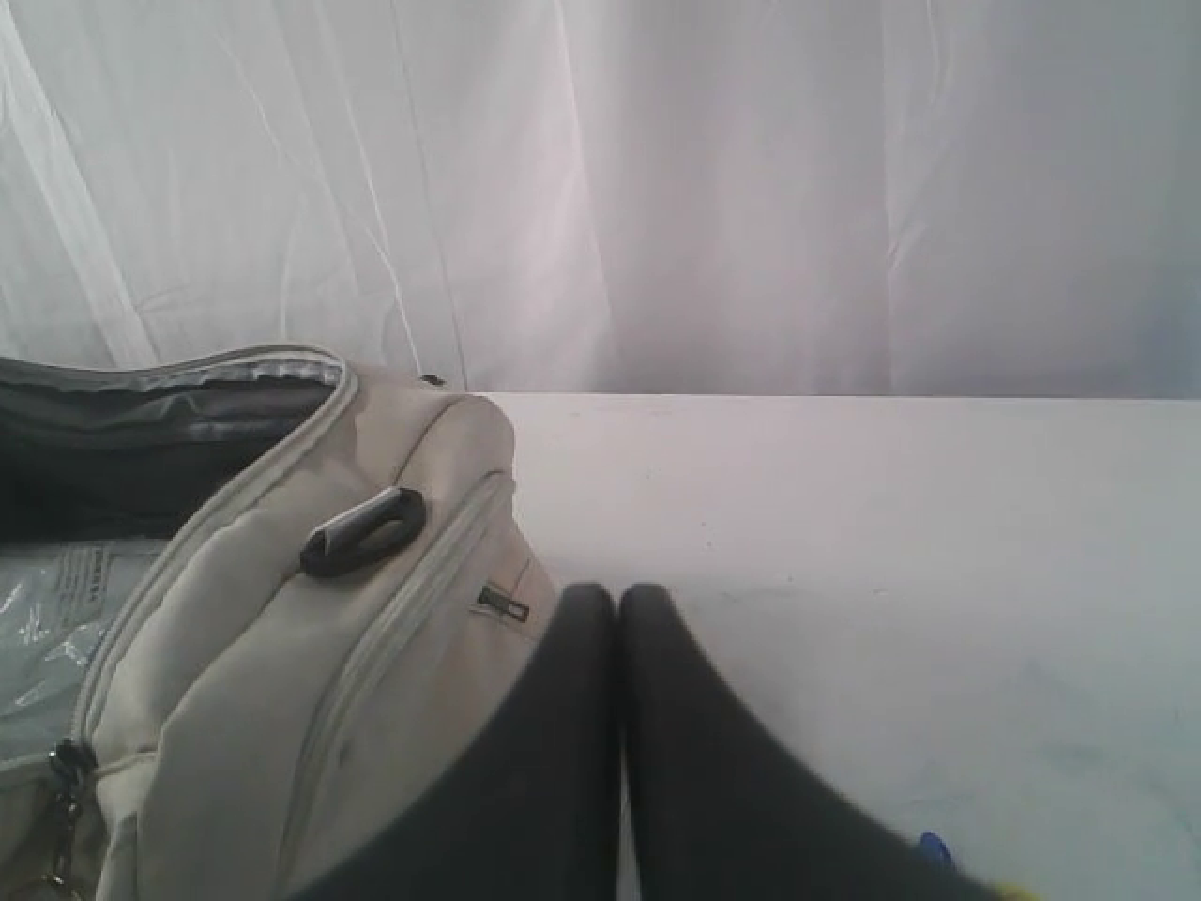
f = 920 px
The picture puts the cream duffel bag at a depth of 29.9cm.
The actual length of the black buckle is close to 4.8cm.
